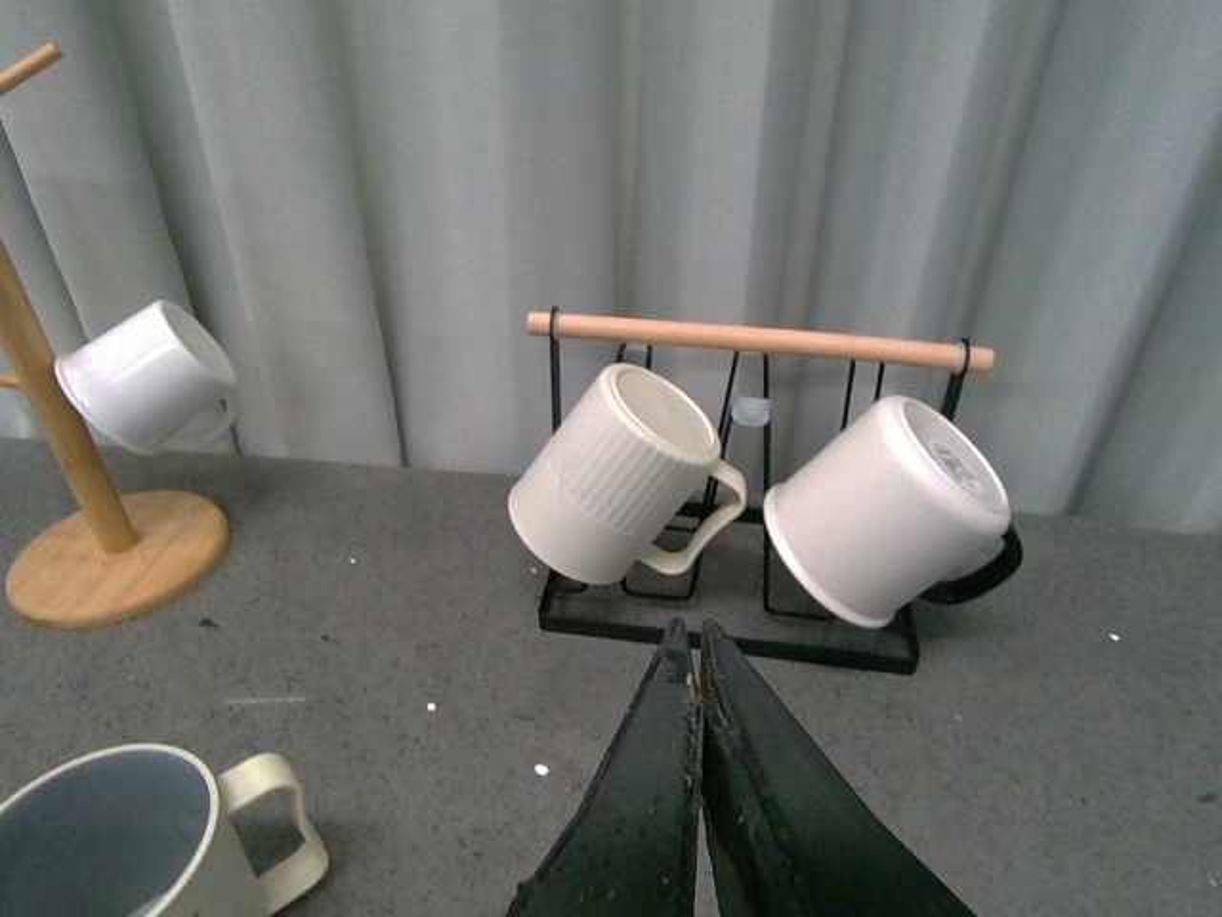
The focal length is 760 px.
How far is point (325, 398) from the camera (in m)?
0.58
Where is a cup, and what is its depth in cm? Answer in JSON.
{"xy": [613, 476], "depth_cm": 38.0}
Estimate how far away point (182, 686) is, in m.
0.43
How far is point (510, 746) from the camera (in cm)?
39.8
